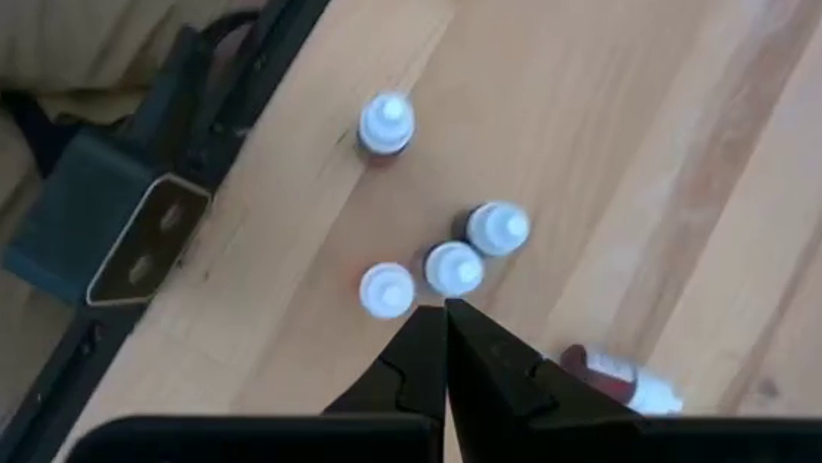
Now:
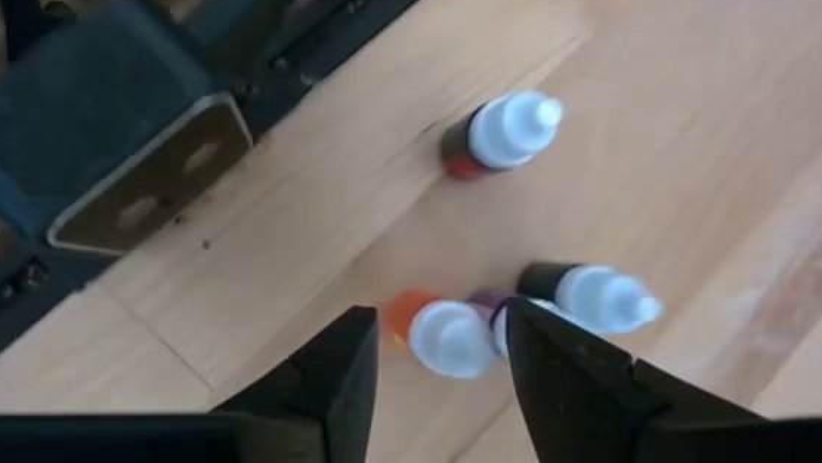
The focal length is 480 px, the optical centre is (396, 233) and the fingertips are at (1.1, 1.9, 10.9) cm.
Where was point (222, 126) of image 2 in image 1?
[175, 194]
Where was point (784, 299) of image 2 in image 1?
[698, 174]
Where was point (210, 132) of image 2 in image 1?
[168, 201]
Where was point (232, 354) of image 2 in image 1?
[251, 345]
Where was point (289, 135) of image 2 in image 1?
[239, 178]
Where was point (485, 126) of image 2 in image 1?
[364, 130]
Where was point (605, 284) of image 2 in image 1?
[488, 217]
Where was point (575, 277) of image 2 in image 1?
[473, 218]
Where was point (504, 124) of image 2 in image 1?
[371, 127]
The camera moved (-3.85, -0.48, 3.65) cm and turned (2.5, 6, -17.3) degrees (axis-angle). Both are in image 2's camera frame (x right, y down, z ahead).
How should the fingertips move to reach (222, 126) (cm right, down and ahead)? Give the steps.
Same point in image 1: (175, 194)
Lens distortion: small
With the camera's turn undone = (175, 194) rotated by (-2.5, -6, 17.3) degrees = (133, 138)
Disparity in x = 133 - 222 = -89 px
Pixels from centre = 133 - 396 = -263 px
Depth = (focal length * move right - pixels from centre * move ahead) / disparity = (480 * (-3.85) - (-263) * 3.65) / (-89) = (-1848 - (-959.95)) / (-89) = -888.05 / (-89) = 10.0 cm
Right of the camera = (x - centre x) * depth / focal length = (222 - 396) * 10.0 / 480 = -3.6 cm
Down from the camera = (y - centre y) * depth / focal length = (126 - 233) * 10.0 / 480 = -2.2 cm
From the fingertips = (right, down, depth) - fingertips = (-3.6, -2.2, 10.0) - (1.1, 1.9, 10.9) = (-4.7, -4.1, -0.9) cm
Would closing now pinch that exact spot? no
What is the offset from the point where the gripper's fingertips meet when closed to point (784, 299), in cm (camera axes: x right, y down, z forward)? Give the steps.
Same point in image 1: (698, 174)
Lens distortion: small
With the camera's turn undone = (698, 174) rotated by (-2.5, -6, 17.3) degrees = (633, 277)
Disparity in x = 633 - 784 = -151 px
Pixels from centre = 633 - 396 = 237 px
Depth = (focal length * move right - pixels from centre * move ahead) / disparity = (480 * (-3.85) - 237 * 3.65) / (-151) = (-1848 - 865.05) / (-151) = -2713.05 / (-151) = 18.0 cm
Right of the camera ≈ 14.8 cm
Down from the camera ≈ 2.5 cm
From the fingertips = (right, down, depth) - fingertips = (14.8, 2.5, 18.0) - (1.1, 1.9, 10.9) = (13.7, 0.6, 7.1) cm
Would closing now pinch that exact spot? no
